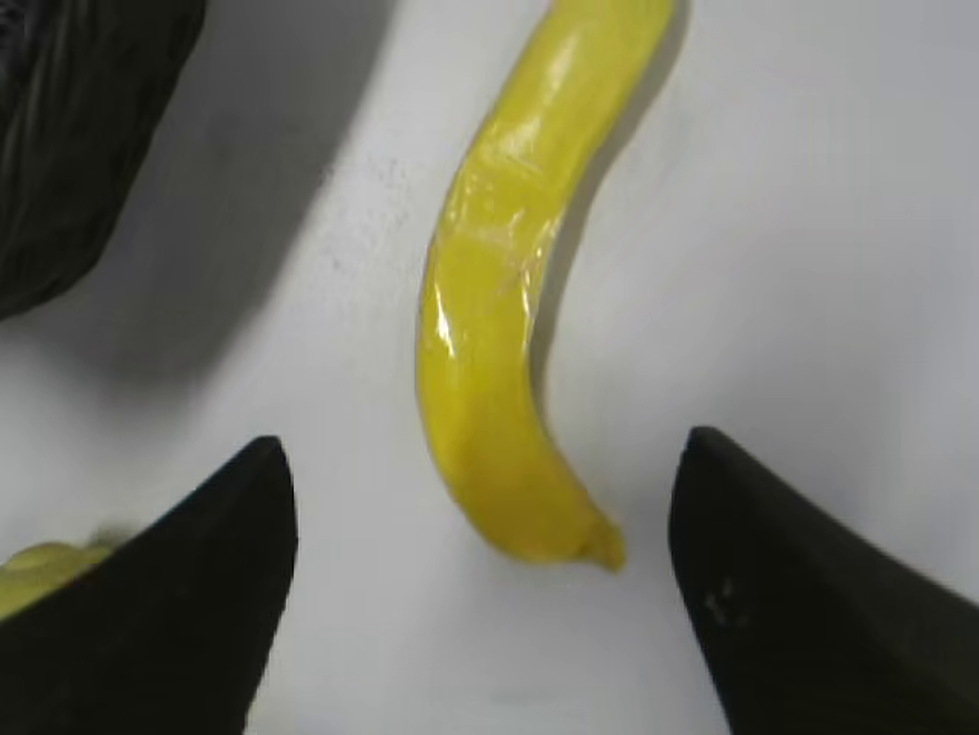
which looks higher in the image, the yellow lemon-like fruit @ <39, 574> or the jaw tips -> the jaw tips
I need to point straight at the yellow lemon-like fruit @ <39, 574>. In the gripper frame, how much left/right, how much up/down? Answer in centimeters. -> 12.4 left, 7.4 down
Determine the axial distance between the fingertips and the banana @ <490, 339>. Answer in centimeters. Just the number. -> 8.0
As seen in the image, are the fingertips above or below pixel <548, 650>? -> above
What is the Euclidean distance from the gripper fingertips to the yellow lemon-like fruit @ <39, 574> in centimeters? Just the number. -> 16.1
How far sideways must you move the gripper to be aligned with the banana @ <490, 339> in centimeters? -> 0.3 right
